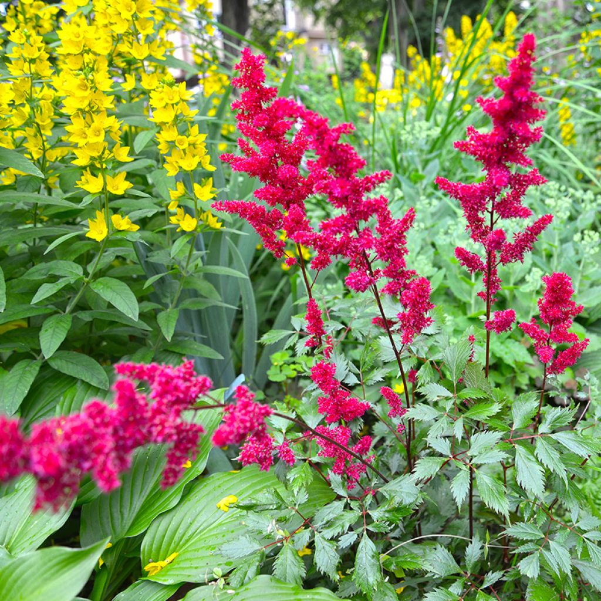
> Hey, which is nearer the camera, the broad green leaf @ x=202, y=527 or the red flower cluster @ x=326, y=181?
the red flower cluster
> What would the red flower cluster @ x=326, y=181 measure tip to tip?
22.9 centimeters
